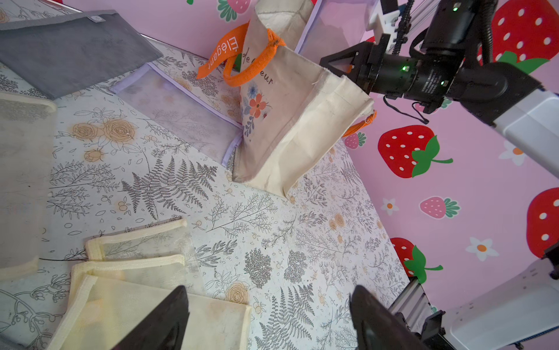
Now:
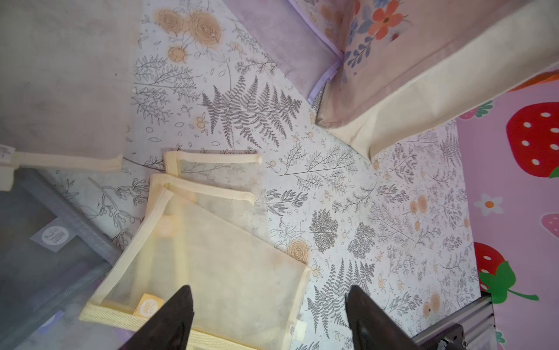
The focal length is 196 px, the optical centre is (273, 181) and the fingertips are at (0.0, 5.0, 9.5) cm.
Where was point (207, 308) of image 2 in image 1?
out of view
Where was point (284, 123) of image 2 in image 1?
[204, 187]
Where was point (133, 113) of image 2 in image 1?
[50, 215]
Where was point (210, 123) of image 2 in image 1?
[133, 204]
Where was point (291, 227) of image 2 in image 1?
[226, 274]
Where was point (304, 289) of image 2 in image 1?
[249, 329]
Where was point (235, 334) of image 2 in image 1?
out of view
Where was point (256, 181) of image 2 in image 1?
[185, 243]
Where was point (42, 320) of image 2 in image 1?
out of view
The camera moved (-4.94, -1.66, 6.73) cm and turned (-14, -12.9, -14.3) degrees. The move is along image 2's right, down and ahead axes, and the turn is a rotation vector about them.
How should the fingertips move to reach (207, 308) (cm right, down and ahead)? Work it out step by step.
In image 1: out of view, so can't triangulate
Estimated depth ≈ 22.1 cm
Right of the camera ≈ -7.4 cm
Down from the camera ≈ 13.4 cm
Offset = (right, down, depth) - fingertips = (-7.4, 13.4, 22.1) - (0.0, 5.0, 9.5) = (-7.4, 8.4, 12.6) cm
Between the fingers? no
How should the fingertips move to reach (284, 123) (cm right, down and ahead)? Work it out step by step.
In image 1: (204, 187)
Lens distortion: small
Corrected for the turn = (204, 187) rotated by (14, 12.9, 14.3) degrees = (256, 128)
Shift in x = 256 - 284 = -28 px
Pixels from centre = 256 - 273 = -17 px
Depth = (focal length × move right - pixels from centre × move ahead) / shift = (196 × (-4.94) - (-17) × 6.73) / (-28) = (-968.24 - (-114.41)) / (-28) = -853.83 / (-28) = 30.5 cm
Right of the camera ≈ 1.7 cm
Down from the camera ≈ -8.4 cm
Offset = (right, down, depth) - fingertips = (1.7, -8.4, 30.5) - (0.0, 5.0, 9.5) = (1.7, -13.4, 21.0) cm
Between the fingers? no
